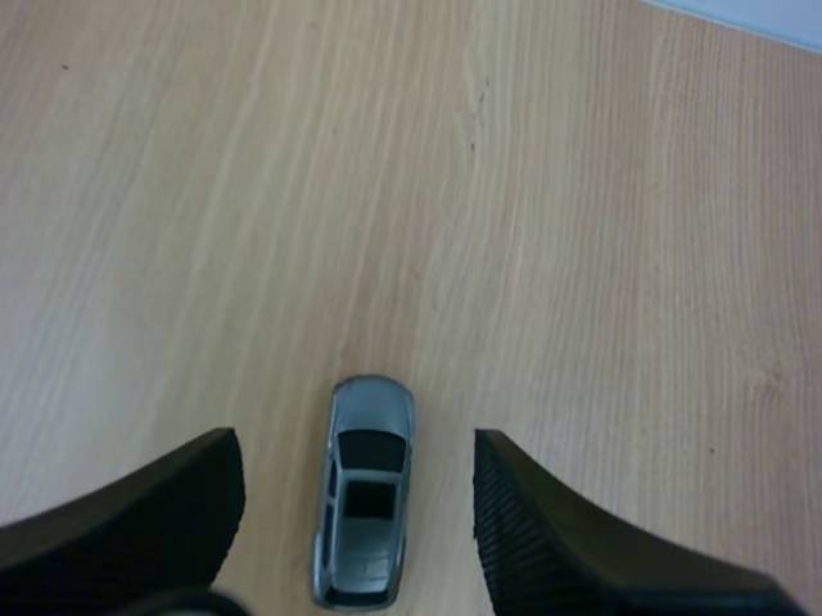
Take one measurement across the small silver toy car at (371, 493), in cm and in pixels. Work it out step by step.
Actual span ≈ 2.4 cm
Edges: (322, 490), (407, 496)
Span in the image = sqrt((407 - 322)^2 + (496 - 490)^2) = 85 px
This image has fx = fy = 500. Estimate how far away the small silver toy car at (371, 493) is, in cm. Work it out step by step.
Distance = focal length * actual span / span in the image = 500 * 2.4 / 85 = 14.1 cm
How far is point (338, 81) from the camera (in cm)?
19.2
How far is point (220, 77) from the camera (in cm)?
18.5
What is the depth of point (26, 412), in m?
0.15
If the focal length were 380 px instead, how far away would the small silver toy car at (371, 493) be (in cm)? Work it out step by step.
Distance = focal length * actual span / span in the image = 380 * 2.4 / 85 = 10.7 cm
